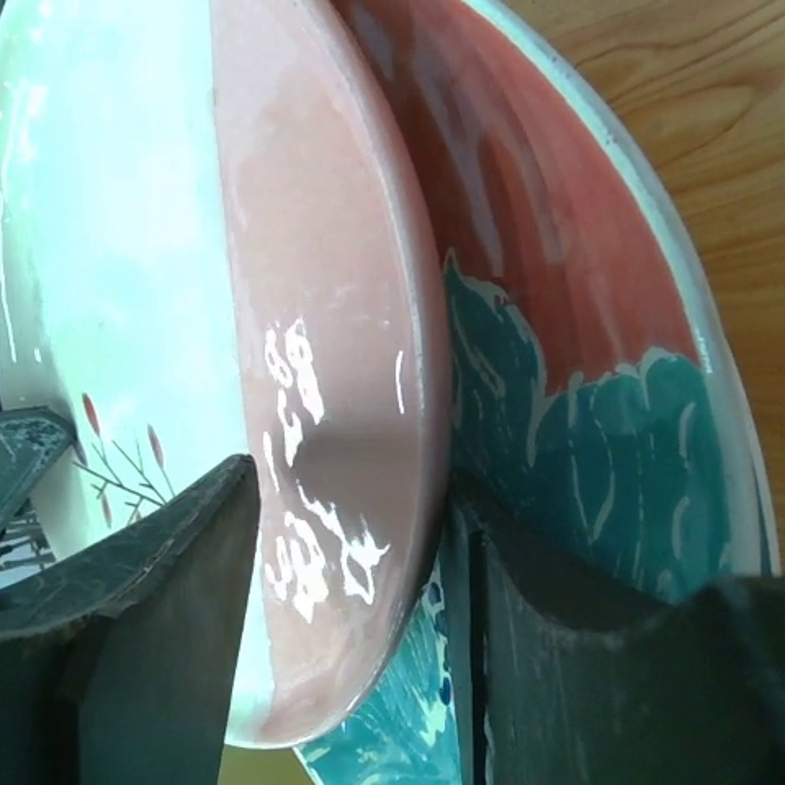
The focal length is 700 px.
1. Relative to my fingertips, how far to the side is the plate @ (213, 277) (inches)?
1.3 inches to the left
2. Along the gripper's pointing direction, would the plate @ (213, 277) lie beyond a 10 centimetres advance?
no
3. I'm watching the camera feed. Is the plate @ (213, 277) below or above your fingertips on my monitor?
above
